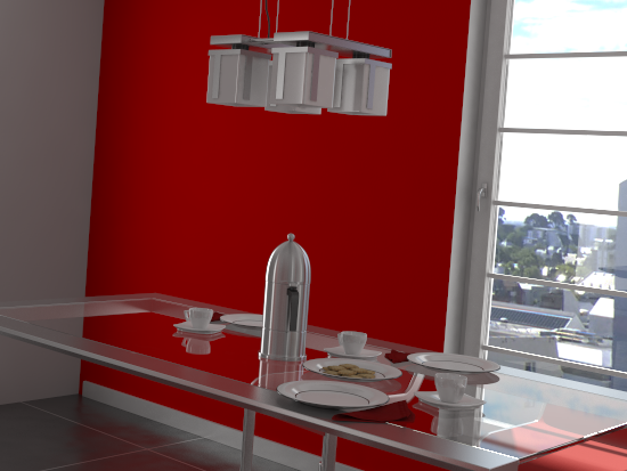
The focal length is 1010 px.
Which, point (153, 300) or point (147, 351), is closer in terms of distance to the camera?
point (147, 351)

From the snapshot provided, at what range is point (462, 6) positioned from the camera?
4.30 metres

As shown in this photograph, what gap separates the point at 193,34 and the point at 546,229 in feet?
7.36

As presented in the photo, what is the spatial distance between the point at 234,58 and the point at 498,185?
7.49ft

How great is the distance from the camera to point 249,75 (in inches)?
90.2

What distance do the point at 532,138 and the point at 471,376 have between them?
214cm

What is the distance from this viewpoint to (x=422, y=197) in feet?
14.6

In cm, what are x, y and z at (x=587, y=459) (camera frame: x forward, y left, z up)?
(268, -71, -58)

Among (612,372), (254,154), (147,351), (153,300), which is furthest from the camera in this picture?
(254,154)

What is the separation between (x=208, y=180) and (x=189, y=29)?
835 mm

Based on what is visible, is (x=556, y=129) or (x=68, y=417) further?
(x=68, y=417)

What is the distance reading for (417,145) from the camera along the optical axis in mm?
4447

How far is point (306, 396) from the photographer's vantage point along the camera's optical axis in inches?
77.1

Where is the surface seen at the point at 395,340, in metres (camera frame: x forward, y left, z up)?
(4.53, -0.36, -0.46)

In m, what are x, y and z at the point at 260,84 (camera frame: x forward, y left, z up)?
(2.33, 0.12, 0.35)

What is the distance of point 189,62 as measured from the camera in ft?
17.7

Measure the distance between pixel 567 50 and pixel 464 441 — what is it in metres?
2.75

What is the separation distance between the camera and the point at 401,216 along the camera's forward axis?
14.8 ft

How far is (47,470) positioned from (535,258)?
2.34 m

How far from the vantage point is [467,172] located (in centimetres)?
438

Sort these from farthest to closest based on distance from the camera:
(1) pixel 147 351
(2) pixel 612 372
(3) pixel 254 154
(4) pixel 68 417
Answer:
1. (4) pixel 68 417
2. (3) pixel 254 154
3. (2) pixel 612 372
4. (1) pixel 147 351

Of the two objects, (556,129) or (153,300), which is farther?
(556,129)

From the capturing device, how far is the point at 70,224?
5841mm
